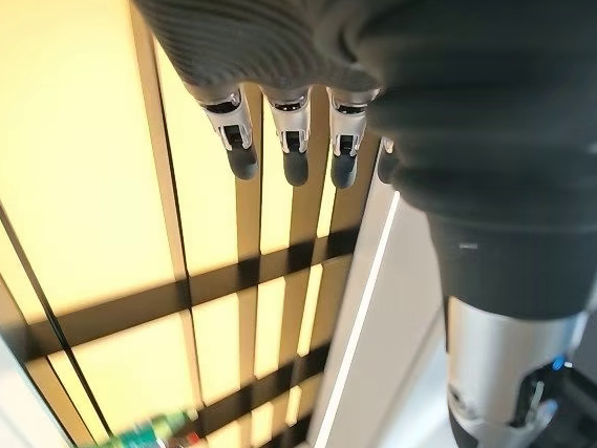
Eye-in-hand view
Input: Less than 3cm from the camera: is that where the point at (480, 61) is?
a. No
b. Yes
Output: a
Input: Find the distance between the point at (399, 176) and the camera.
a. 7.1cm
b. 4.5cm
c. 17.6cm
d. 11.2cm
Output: a
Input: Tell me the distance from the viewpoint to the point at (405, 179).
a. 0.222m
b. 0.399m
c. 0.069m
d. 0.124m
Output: c
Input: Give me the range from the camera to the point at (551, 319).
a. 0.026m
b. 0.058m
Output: b
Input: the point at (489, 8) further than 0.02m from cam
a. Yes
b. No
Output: a
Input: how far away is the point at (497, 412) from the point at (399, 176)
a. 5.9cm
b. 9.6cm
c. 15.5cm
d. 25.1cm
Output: a
